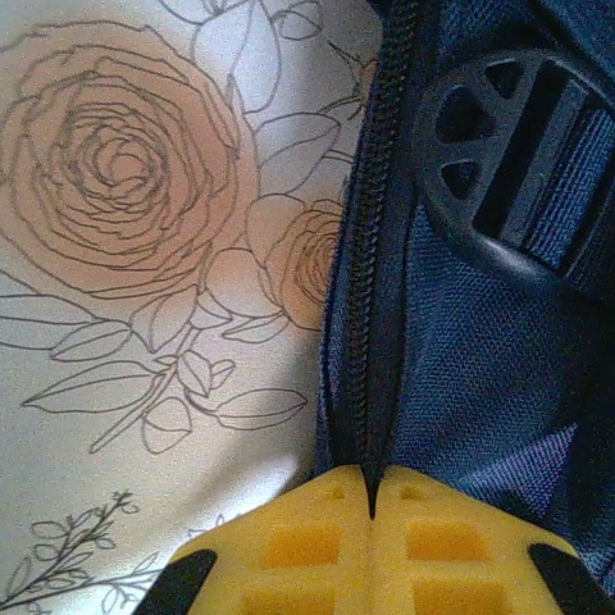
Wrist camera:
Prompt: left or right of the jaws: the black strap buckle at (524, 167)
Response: right

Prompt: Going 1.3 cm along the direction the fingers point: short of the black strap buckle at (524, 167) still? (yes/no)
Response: Yes

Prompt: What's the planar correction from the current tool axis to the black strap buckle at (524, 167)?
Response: Right by 3.0 cm, up by 5.4 cm

